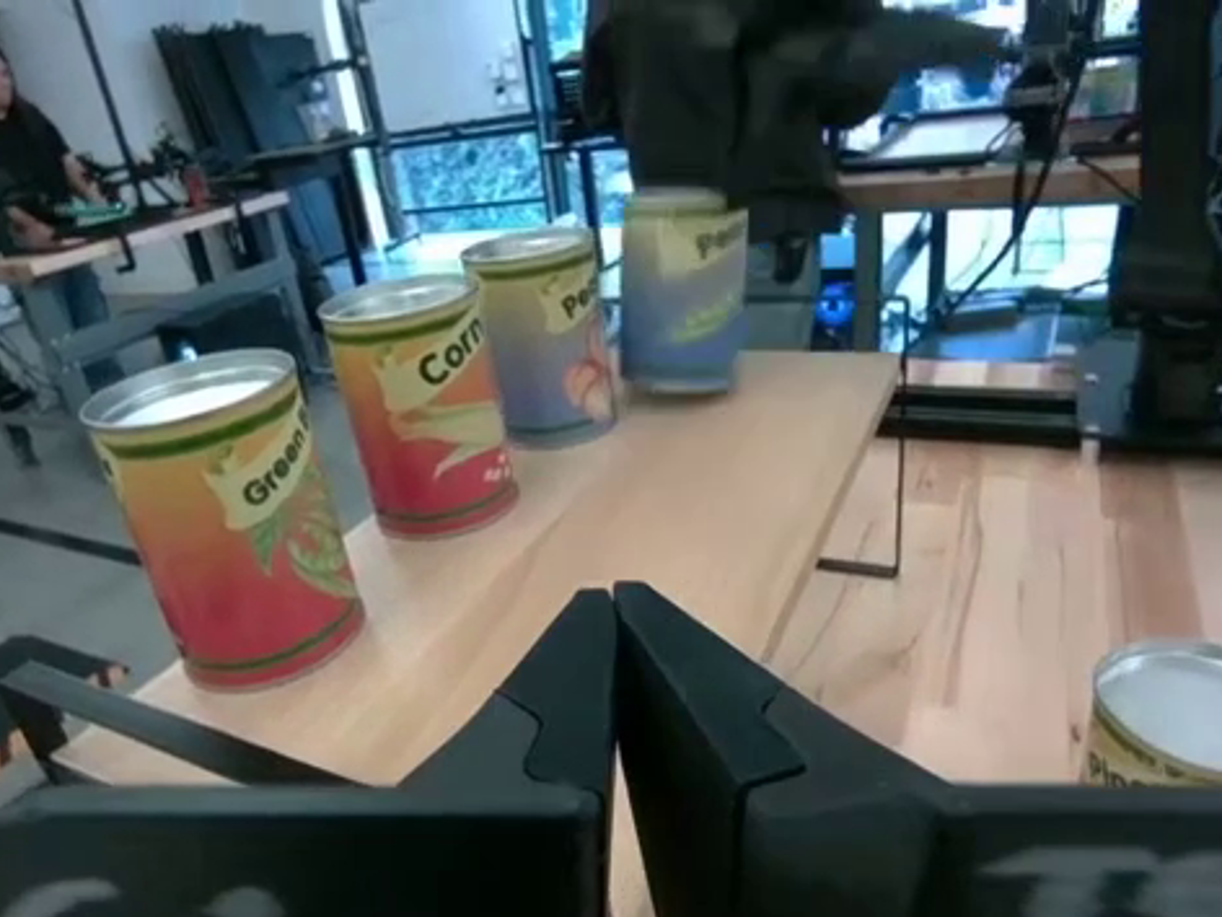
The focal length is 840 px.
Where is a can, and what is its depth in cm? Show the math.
Location: (200, 431)
Edge pixels: (138, 549), (328, 490)
Apparent span = √((328 - 138)² + (549 - 490)²) = 199 px
Physical span ≈ 6.2 cm
Distance = focal length × physical span / apparent span = 840 × 6.2 / 199 = 26.2 cm
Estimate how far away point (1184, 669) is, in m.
0.30
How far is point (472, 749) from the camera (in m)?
0.06
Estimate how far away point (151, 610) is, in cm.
227.0
